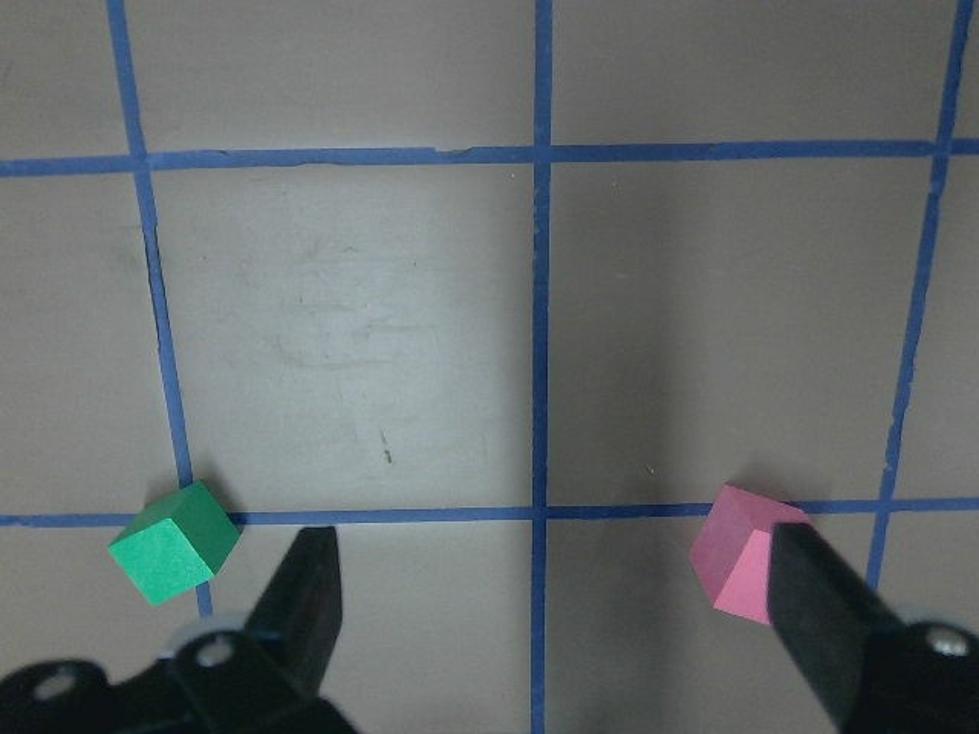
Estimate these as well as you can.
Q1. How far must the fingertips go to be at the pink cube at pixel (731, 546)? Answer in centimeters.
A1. 33.0

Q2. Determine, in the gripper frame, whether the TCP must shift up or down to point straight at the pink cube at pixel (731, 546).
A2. down

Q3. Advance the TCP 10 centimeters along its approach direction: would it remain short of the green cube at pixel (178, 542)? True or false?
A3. true

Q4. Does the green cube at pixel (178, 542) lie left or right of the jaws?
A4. left

